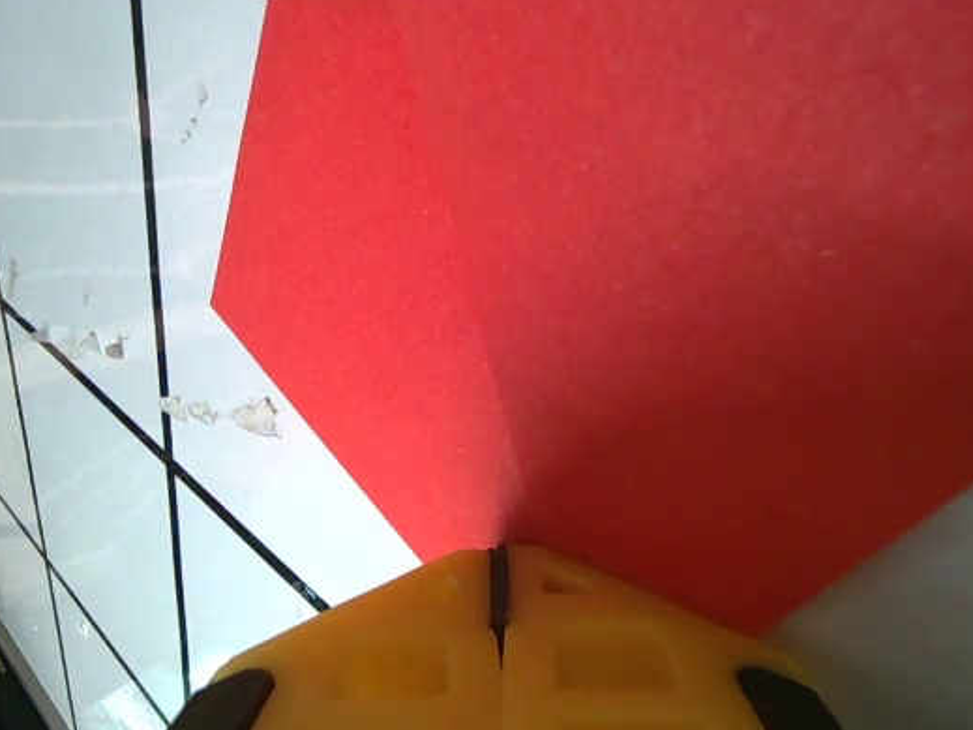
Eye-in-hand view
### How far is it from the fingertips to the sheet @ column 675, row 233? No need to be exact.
It measures 2 inches.

